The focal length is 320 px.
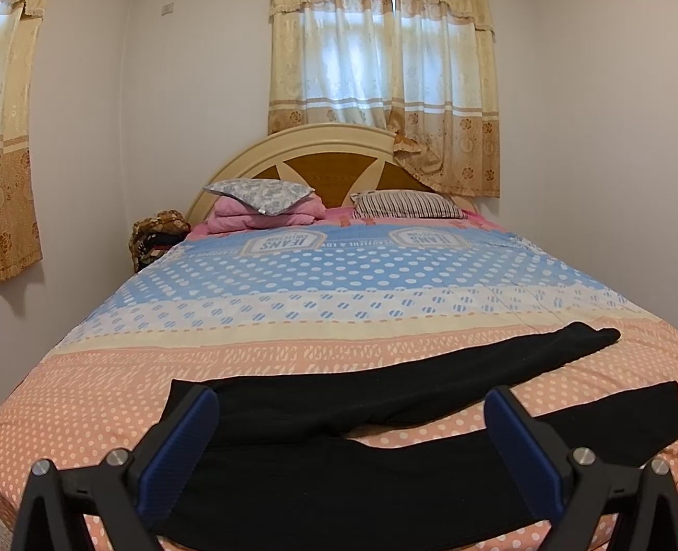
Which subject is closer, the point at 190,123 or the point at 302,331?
the point at 302,331

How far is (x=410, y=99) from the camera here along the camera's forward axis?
161.3cm

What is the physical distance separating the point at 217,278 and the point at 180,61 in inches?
64.06

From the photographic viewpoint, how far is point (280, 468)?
286mm

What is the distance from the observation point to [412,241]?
1086 millimetres

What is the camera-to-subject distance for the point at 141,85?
149.2cm

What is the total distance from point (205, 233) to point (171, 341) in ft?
3.113

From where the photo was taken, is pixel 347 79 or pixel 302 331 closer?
pixel 302 331

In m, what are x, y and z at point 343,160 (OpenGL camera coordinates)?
(0.021, 0.635, -1.694)

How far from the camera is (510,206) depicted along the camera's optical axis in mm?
1833

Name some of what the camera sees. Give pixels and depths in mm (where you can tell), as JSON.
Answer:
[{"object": "rounded headboard", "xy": [327, 155], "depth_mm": 1684}, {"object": "polka-dot bedspread", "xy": [98, 411], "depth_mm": 340}, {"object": "curtained window", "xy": [385, 72]}, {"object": "bed", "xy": [306, 296], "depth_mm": 686}, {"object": "folded pink blanket", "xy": [254, 218], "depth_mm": 1338}, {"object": "black pants", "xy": [359, 484], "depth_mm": 267}]

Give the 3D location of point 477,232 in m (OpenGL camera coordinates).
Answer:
(0.569, 0.181, -1.229)

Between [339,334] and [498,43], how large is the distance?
2135 mm

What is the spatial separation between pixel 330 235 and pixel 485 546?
1.078 meters

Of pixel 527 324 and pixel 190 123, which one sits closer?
pixel 527 324

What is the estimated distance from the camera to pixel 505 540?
18.6 cm

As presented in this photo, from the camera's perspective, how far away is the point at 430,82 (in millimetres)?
1572

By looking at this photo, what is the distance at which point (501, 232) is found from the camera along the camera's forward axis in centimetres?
124.3
